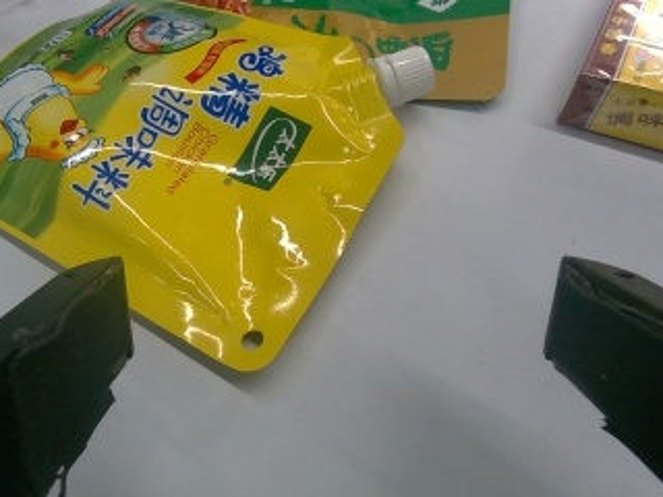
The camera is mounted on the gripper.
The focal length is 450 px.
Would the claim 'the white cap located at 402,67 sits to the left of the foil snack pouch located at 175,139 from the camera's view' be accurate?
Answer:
no
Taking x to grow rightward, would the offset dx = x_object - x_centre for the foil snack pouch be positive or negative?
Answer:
negative
